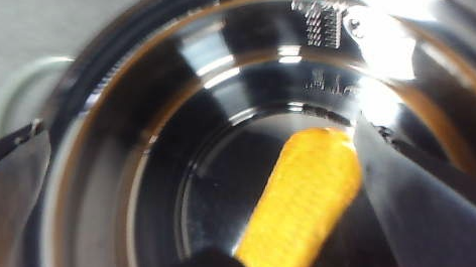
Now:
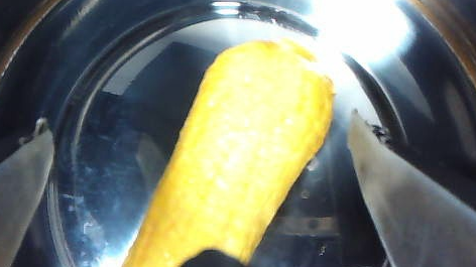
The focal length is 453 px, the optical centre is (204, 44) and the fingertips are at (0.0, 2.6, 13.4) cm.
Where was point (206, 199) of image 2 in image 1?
[285, 217]
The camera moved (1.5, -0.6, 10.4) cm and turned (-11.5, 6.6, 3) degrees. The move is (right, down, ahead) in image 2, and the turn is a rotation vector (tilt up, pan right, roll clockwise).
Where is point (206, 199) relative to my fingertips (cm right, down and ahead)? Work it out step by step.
Match in image 1: (285, 217)
Lens distortion: small
Corrected for the turn = (285, 217) rotated by (11.5, -6.6, -3) degrees = (235, 115)
Disparity in y = 115 − 199 = -84 px
Pixels from centre = 115 − 44 = 71 px
Depth = (focal length × move down − pixels from centre × move ahead) / disparity = (453 × (-0.6) − 71 × 10.4) / (-84) = (-271.8 − 738.4) / (-84) = -1010.2 / (-84) = 12.0 cm
Right of the camera = (x − centre x) × depth / focal length = (206 − 204) × 12.0 / 453 = 0.1 cm
Down from the camera = (y − centre y) × depth / focal length = (199 − 44) × 12.0 / 453 = 4.1 cm
From the fingertips = (right, down, depth) − fingertips = (0.1, 4.1, 12.0) − (0.0, 2.6, 13.4) = (0.1, 1.5, -1.4) cm
Between the fingers? yes
